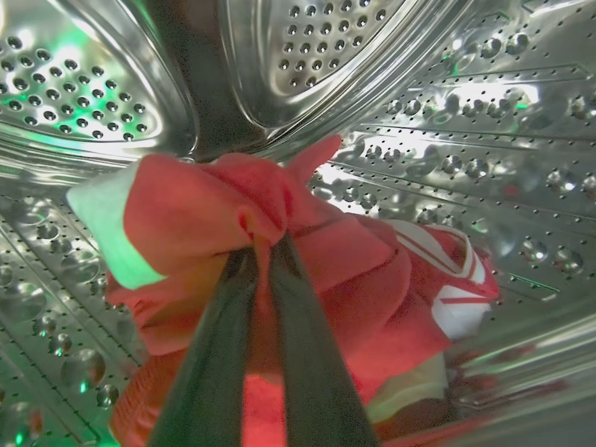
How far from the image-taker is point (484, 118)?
270mm

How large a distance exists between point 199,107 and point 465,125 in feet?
0.832

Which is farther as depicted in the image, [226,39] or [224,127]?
[224,127]

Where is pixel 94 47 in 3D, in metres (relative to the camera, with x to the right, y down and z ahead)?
(-0.169, -0.147, 0.233)

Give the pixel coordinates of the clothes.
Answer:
[185,218]

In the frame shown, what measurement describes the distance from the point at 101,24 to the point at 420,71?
285 mm

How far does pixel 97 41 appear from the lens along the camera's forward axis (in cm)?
23.1

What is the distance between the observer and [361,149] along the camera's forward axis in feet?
1.070

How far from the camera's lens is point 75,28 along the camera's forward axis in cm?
21.7

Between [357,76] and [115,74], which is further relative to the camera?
[357,76]

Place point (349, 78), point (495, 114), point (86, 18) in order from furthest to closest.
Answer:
1. point (349, 78)
2. point (495, 114)
3. point (86, 18)

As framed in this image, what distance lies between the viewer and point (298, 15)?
262 millimetres

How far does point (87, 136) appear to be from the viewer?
11.16 inches

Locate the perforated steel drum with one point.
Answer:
(30, 80)

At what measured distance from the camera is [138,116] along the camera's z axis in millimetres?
294

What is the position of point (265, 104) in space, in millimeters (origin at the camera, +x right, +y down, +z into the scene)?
(-36, -129, 327)

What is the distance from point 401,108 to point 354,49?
0.246 ft

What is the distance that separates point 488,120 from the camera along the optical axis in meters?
0.268

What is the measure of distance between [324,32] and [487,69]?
145mm
